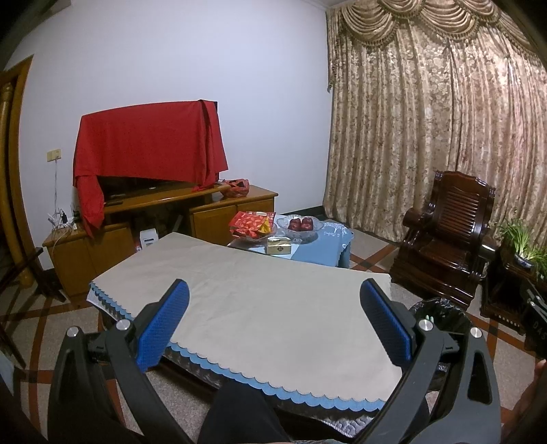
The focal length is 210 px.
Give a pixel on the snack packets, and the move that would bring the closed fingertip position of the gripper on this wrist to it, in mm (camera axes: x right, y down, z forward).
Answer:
(252, 224), offset (-121, -35, 1023)

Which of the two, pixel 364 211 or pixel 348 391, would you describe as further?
pixel 364 211

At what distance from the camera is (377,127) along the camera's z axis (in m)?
2.171

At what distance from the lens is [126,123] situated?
1.103 metres

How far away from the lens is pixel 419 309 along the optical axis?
0.589 m

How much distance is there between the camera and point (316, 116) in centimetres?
253.0

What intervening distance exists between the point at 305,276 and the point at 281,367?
17.60 inches

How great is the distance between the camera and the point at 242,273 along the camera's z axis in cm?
88.9

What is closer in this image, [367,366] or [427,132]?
[367,366]

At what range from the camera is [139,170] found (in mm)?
1278

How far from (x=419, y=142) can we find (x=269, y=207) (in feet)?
5.981

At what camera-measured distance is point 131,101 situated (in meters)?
1.214

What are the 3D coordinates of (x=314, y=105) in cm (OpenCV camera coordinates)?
(52.7, -158.2, 245.5)

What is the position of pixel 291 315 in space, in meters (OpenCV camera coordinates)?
(0.057, 0.306, 0.659)

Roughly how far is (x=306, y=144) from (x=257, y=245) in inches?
75.89

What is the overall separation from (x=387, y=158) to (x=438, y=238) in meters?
1.118

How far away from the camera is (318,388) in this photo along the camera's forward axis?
396 millimetres

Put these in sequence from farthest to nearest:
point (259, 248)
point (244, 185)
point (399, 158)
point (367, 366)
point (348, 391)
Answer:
point (399, 158) → point (244, 185) → point (259, 248) → point (367, 366) → point (348, 391)
